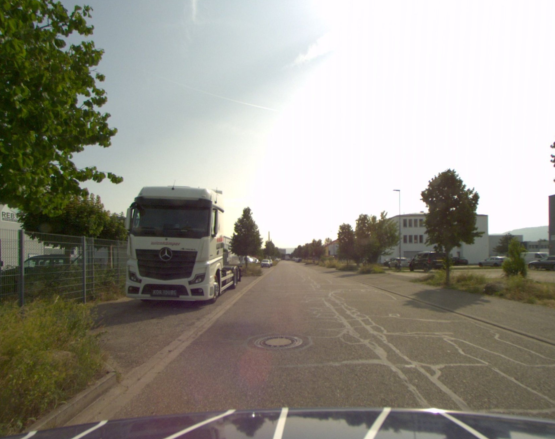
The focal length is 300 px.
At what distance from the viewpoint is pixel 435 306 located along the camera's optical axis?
385 inches

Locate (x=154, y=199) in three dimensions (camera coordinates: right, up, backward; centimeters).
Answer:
(-357, 53, -904)

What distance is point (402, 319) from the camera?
25.7 feet

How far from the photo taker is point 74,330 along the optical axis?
13.2 feet

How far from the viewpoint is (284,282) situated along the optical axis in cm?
1984

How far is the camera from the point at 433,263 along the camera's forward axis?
87.3ft

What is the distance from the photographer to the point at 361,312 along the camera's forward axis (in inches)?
346

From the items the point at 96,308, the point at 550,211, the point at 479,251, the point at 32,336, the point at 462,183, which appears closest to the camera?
the point at 32,336

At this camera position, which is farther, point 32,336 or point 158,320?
point 158,320

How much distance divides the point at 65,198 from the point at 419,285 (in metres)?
16.5

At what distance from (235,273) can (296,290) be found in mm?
3184

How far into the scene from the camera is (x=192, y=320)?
772 cm

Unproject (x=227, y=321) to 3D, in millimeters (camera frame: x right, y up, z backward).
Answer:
(-1322, -2692, -7732)

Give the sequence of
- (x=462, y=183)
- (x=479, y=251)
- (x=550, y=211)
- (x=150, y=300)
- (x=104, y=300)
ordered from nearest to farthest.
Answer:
(x=150, y=300)
(x=104, y=300)
(x=462, y=183)
(x=550, y=211)
(x=479, y=251)

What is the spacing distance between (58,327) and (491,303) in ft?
39.5

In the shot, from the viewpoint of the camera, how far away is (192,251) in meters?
8.60

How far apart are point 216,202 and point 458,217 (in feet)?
36.7

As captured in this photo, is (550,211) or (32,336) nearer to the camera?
(32,336)

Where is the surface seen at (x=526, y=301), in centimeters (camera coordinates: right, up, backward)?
(779, -254, -895)

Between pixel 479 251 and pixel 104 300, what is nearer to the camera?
pixel 104 300

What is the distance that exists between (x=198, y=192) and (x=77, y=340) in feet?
24.4

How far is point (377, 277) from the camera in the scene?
23722mm

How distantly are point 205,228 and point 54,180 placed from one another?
5.45 m
